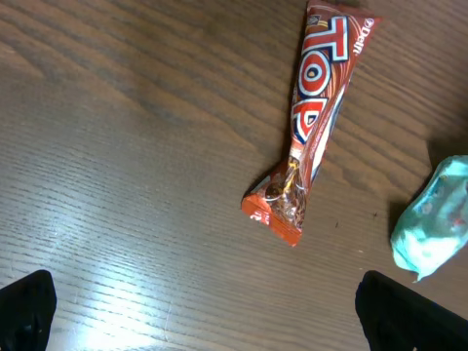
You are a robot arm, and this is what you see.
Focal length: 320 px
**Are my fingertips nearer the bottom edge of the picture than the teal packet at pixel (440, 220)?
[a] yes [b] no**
a

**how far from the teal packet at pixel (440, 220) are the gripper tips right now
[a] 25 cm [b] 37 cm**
a

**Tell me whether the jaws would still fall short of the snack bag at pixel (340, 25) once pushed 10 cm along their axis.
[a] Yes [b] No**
a

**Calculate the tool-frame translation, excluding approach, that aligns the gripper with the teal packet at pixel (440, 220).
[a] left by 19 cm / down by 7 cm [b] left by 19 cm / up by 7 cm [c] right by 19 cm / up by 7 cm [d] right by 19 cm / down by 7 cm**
d

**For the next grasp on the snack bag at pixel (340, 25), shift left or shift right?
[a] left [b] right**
b

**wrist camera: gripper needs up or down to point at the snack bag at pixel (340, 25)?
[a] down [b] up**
b

